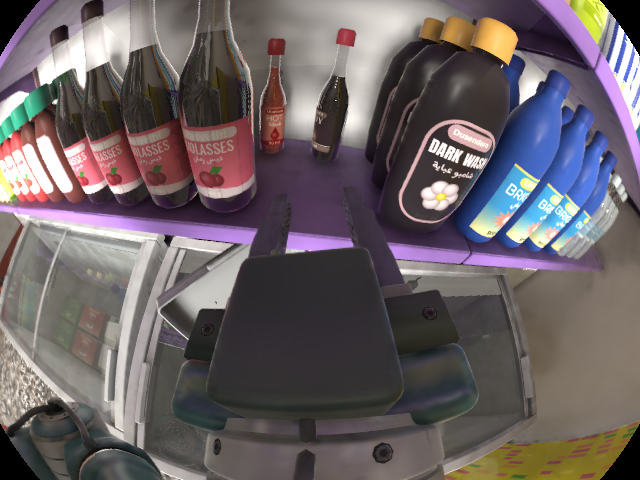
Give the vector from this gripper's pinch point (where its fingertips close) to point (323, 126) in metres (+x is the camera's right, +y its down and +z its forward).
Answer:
(0.007, -0.118, 0.098)

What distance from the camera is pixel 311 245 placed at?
0.235 metres

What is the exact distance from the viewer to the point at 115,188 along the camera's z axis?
183 mm

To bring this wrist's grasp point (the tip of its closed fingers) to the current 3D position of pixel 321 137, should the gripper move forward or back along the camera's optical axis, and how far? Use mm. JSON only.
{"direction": "forward", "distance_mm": 112}

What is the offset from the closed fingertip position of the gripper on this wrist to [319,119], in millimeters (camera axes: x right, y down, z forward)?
(2, -126, 95)

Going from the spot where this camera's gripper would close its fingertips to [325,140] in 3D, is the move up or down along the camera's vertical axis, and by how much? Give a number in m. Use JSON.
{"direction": "up", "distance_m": 0.104}

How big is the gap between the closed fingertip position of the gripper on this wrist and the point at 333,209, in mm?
88

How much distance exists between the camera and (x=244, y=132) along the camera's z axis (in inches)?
6.62

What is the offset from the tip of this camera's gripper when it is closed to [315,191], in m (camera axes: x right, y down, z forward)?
(-0.003, -0.029, 0.101)

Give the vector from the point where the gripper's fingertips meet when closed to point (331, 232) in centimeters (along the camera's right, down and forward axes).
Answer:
(1.4, 2.2, 6.4)

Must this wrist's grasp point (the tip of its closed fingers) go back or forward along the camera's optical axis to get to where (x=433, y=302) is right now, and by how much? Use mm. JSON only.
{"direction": "back", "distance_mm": 106}

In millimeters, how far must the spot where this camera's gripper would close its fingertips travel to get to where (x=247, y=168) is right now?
85

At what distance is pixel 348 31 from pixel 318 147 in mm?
164

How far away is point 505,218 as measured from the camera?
0.210 m

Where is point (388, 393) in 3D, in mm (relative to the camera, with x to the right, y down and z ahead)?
(9, 21, 25)

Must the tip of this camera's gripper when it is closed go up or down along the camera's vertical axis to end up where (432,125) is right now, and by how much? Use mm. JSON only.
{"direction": "up", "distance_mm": 62}

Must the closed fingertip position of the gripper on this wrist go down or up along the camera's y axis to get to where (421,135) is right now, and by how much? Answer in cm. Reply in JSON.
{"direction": "up", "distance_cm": 5.7}

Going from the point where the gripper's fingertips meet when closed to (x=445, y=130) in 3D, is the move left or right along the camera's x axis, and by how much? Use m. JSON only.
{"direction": "right", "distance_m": 0.103}

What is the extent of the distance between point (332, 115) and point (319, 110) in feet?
0.063

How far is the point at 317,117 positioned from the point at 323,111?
15mm
